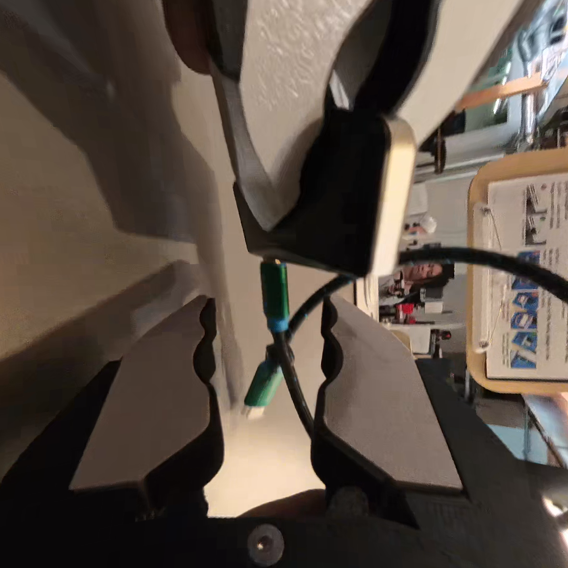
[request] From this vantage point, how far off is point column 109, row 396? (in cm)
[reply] It's about 7.6 cm away.
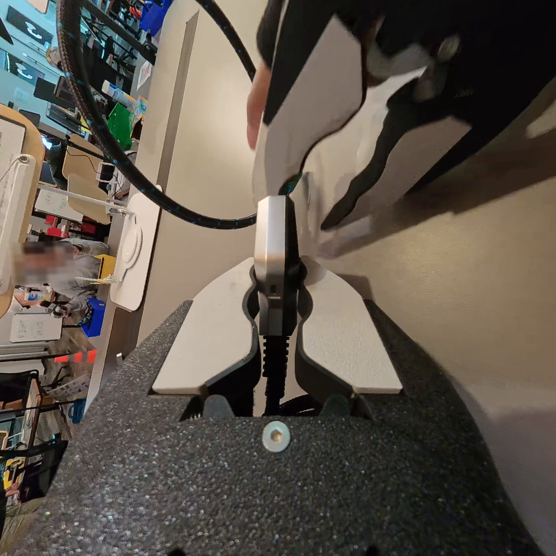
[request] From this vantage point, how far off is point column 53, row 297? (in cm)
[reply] It's about 282.2 cm away.
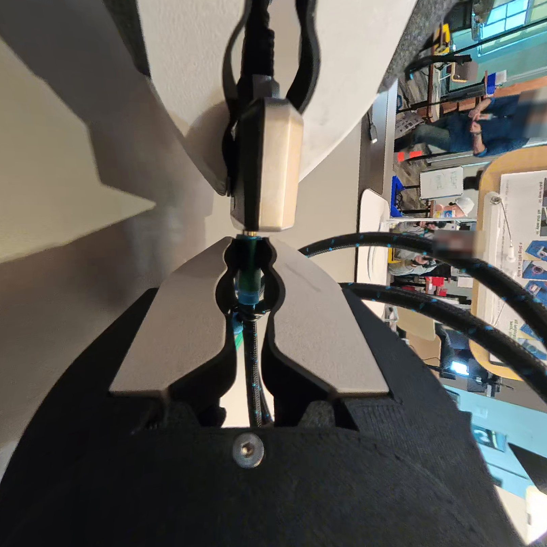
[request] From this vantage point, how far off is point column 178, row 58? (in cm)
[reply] It's about 7.2 cm away.
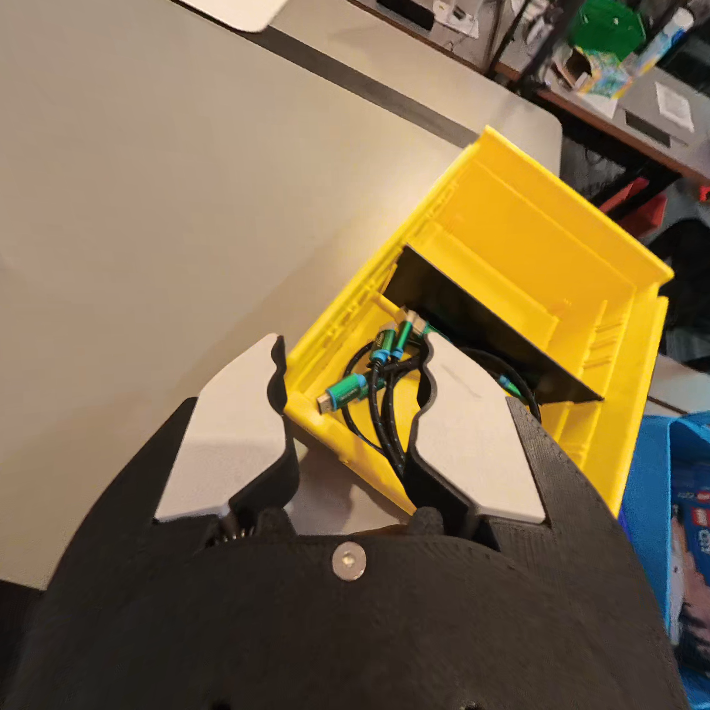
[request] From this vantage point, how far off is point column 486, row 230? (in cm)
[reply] It's about 32.5 cm away.
